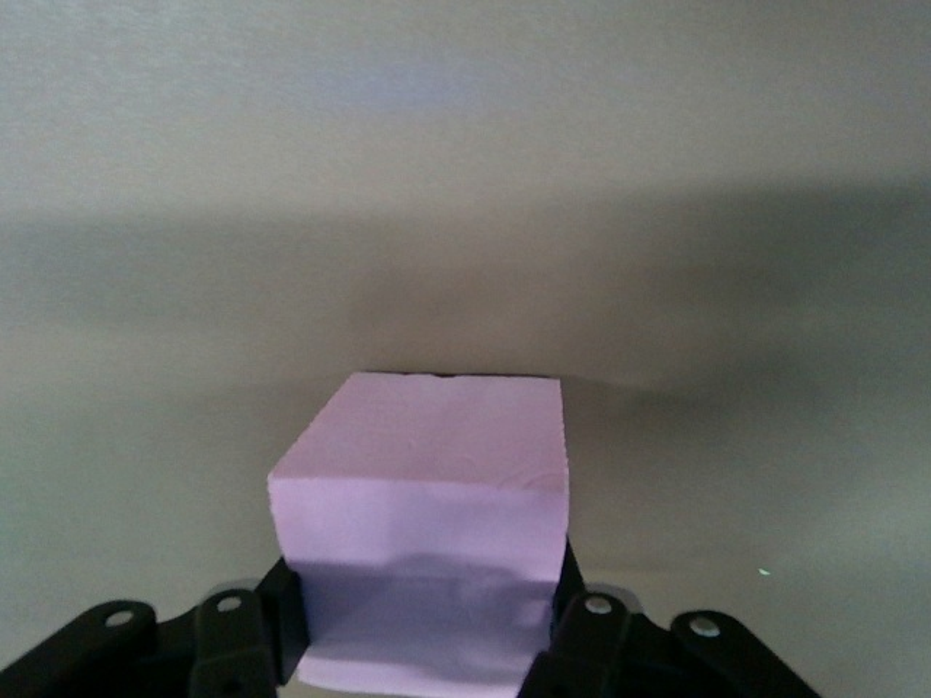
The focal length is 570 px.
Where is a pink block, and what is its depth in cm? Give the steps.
Location: (422, 493)
Edge pixels: (277, 532), (565, 539)
Apparent span = √((565 - 277)² + (539 - 532)²) = 288 px
True span ≈ 6.2 cm
Distance = focal length × true span / apparent span = 570 × 6.2 / 288 = 12.3 cm
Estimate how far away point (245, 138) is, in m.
0.14
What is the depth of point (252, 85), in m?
0.14
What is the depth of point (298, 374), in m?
0.17
